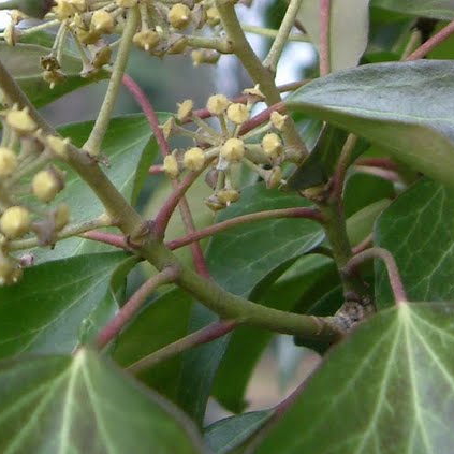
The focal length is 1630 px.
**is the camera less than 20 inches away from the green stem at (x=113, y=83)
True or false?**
True

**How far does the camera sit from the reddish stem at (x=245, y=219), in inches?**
12.0 inches

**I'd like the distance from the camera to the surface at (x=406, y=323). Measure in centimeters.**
26.5 centimeters

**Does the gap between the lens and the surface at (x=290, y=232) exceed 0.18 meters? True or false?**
True

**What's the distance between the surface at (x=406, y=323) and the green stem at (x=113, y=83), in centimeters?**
6.4 centimeters

